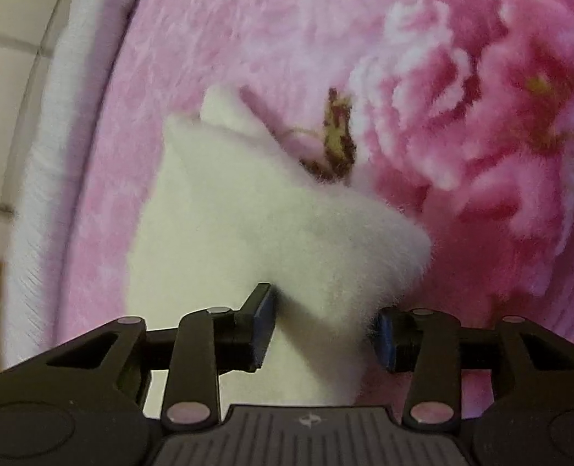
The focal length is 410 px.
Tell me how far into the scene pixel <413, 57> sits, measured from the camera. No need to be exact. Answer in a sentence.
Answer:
From where the picture was taken, pixel <413, 57> is about 155 mm away.
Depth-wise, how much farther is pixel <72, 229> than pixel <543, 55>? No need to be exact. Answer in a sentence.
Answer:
Along the depth axis, pixel <72, 229> lies beyond pixel <543, 55> by 784 mm.
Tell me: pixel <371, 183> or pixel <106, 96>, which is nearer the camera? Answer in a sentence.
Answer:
Comparing pixel <371, 183> and pixel <106, 96>, the smaller distance from the camera belongs to pixel <371, 183>.
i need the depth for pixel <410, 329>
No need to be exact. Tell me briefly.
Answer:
The distance from the camera to pixel <410, 329> is 98 mm.
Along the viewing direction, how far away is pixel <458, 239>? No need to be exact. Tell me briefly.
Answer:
Measured from the camera, pixel <458, 239> is 135 mm away.
